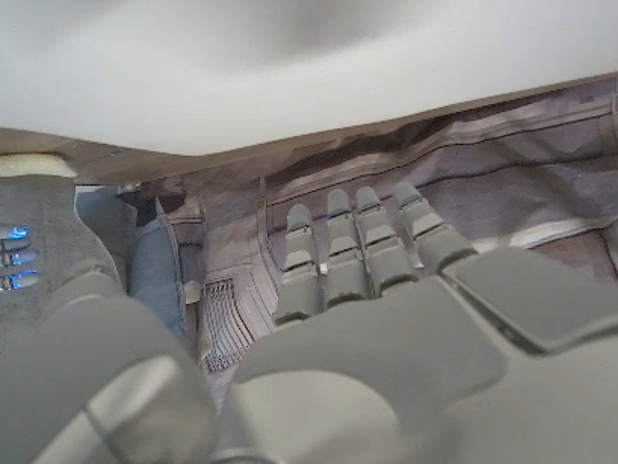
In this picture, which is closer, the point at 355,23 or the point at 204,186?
the point at 355,23

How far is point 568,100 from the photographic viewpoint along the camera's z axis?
0.443m

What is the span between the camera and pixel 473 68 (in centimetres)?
30.0

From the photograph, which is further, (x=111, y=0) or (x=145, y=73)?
(x=145, y=73)

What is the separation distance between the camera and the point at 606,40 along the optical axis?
260 mm

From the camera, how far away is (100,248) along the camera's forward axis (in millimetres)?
902

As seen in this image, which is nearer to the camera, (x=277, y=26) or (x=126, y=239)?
(x=277, y=26)

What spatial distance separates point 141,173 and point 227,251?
25.6cm

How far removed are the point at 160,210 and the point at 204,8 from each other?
0.752 metres

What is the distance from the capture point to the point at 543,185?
0.461 meters

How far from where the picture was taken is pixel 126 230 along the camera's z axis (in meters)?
0.919

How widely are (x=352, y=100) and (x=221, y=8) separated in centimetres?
20.1

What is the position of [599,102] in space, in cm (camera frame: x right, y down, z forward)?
(37.7, -15.5, 43.1)

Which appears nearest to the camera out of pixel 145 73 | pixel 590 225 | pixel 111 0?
pixel 111 0

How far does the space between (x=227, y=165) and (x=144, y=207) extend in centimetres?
31.7

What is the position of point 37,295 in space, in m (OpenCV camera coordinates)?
(-0.633, 0.136, 0.800)

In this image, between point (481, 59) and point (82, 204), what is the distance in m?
0.940

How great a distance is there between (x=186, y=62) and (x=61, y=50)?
0.071m

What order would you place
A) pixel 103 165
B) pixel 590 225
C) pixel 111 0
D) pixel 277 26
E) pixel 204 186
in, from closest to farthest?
pixel 111 0
pixel 277 26
pixel 590 225
pixel 103 165
pixel 204 186

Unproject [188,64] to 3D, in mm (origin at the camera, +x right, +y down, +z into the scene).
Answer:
(-84, -107, 236)

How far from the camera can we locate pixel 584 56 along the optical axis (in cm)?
29.3

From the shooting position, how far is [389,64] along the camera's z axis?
0.883 feet

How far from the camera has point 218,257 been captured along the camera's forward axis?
720mm
